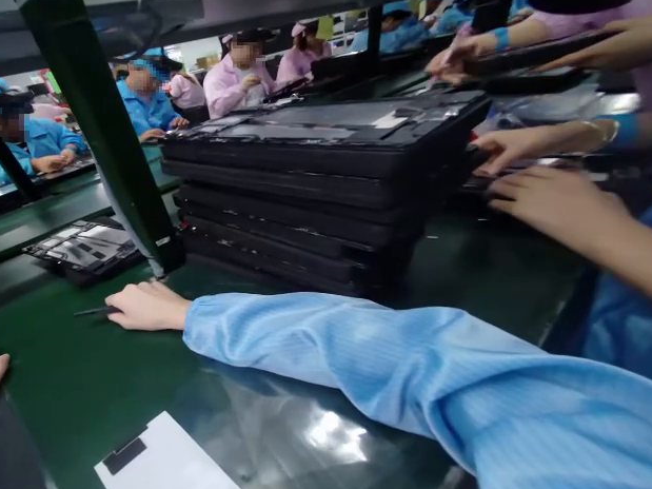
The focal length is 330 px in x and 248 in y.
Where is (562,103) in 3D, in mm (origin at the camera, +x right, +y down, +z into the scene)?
(462, -406, 992)

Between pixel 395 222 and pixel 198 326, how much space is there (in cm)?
19.9

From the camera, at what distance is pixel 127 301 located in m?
0.33

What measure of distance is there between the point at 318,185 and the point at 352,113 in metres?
0.11

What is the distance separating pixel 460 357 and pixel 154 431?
23.1 centimetres

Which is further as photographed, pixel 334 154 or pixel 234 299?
pixel 234 299

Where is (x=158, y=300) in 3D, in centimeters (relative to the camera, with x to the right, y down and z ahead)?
(-17.8, 8.7, 33.6)

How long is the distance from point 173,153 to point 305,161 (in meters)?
0.15

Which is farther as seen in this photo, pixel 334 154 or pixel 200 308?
pixel 200 308

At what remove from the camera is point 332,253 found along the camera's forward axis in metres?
0.32

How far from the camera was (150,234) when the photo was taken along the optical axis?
0.38m

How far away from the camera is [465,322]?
28.9 centimetres

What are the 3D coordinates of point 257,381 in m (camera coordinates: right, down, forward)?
(-0.059, 0.168, 0.308)

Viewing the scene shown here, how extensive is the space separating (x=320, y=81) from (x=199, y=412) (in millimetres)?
2096

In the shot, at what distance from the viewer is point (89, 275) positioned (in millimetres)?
408

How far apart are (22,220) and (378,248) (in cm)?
95.4

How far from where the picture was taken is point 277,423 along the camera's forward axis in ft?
0.89

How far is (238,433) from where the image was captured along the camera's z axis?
25.7 centimetres

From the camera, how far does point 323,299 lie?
0.32 m

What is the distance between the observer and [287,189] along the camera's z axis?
28.8 centimetres
